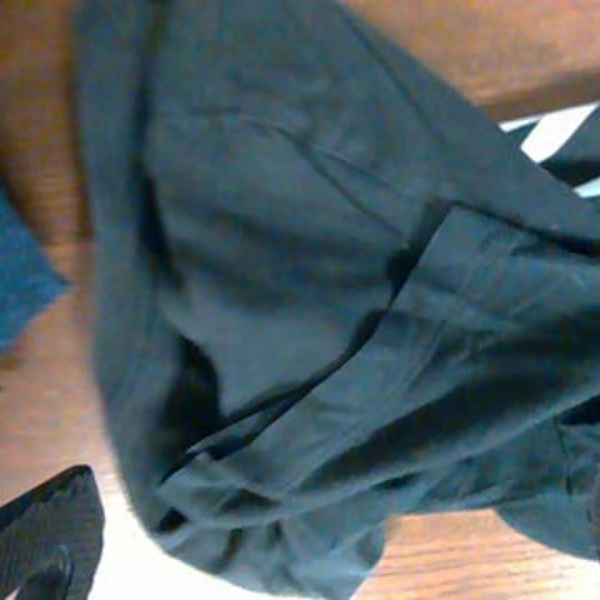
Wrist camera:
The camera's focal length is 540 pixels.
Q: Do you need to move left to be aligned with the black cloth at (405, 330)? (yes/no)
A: No
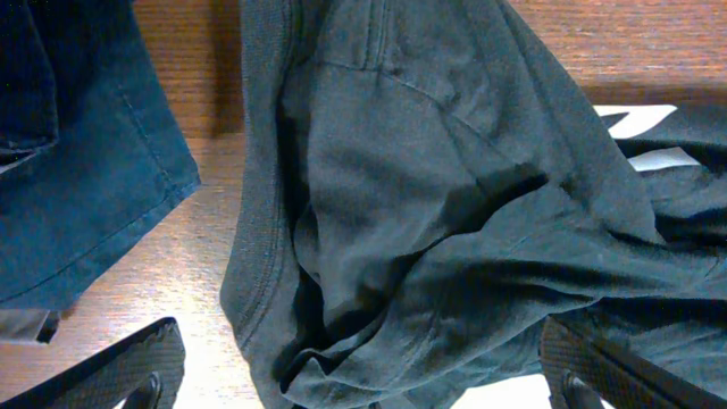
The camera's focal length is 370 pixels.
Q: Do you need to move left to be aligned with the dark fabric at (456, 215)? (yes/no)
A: No
